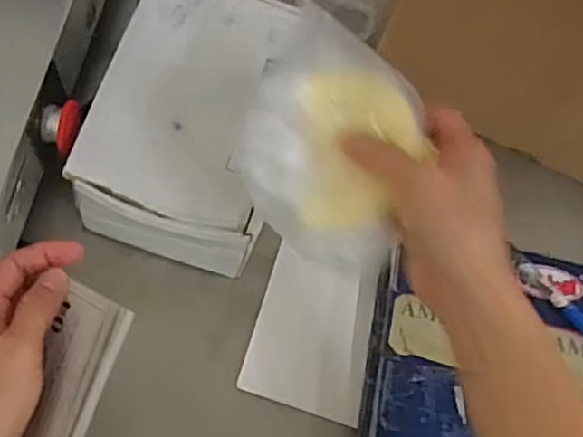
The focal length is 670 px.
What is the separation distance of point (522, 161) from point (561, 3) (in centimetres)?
16.7

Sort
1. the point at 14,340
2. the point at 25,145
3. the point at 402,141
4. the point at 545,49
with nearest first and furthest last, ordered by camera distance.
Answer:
the point at 14,340, the point at 402,141, the point at 25,145, the point at 545,49

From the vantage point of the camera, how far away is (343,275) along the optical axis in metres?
0.539

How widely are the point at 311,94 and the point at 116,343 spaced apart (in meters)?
0.178

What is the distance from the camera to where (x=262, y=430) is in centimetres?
51.5

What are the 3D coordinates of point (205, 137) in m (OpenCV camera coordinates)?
(-0.062, -0.058, 0.483)

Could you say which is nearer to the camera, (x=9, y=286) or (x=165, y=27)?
(x=9, y=286)

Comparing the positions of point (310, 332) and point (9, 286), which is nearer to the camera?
point (9, 286)

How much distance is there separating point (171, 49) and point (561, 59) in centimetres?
27.0

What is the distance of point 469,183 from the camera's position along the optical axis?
1.161ft

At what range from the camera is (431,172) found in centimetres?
34.6

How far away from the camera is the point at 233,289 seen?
528 mm

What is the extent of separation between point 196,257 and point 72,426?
0.223 metres

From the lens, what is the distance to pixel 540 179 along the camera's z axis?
0.617m

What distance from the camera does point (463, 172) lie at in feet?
1.171

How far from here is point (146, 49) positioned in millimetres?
489

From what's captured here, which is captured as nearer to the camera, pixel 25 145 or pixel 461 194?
pixel 461 194

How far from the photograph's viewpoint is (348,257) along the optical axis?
0.542 m

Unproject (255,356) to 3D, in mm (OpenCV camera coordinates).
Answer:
(-28, 105, 508)

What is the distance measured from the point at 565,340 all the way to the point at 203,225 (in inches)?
11.03

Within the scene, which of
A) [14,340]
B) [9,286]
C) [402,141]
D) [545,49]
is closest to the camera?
[14,340]

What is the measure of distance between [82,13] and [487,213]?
0.346m

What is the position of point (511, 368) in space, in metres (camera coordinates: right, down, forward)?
(0.099, 0.069, 0.323)
